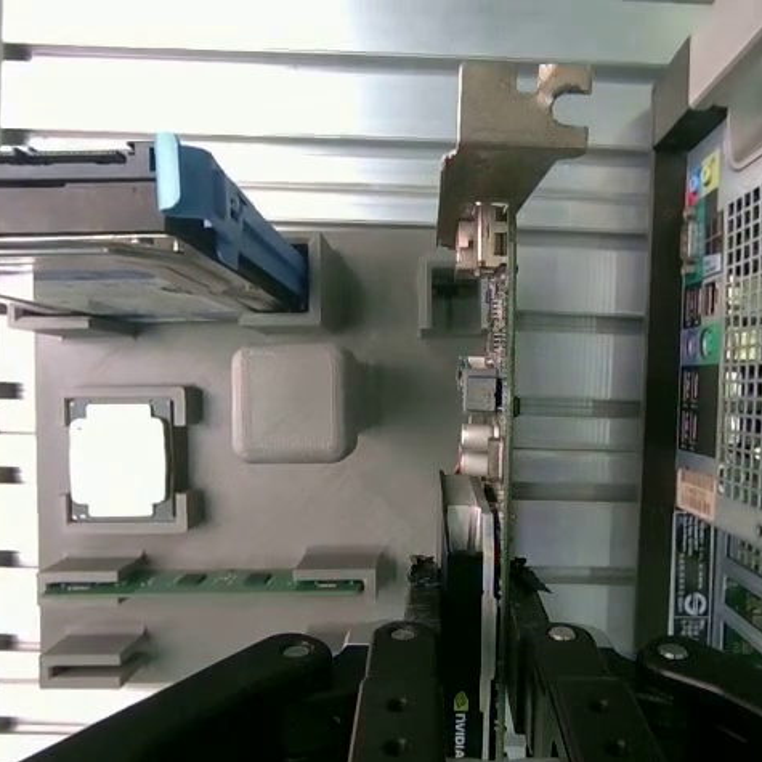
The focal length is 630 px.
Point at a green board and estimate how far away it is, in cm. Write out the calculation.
Position in the image: (148, 581)
Edge pixels: (50, 585), (358, 580)
Size in pixels = √((358 − 50)² + (585 − 580)²) = 308 px
Real size ≈ 13.3 cm
Depth = focal length × real size ÷ size in pixels = 630 × 13.3 ÷ 308 = 27.2 cm
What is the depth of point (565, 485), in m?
0.300
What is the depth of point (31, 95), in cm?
29.8
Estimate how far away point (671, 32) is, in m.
0.296
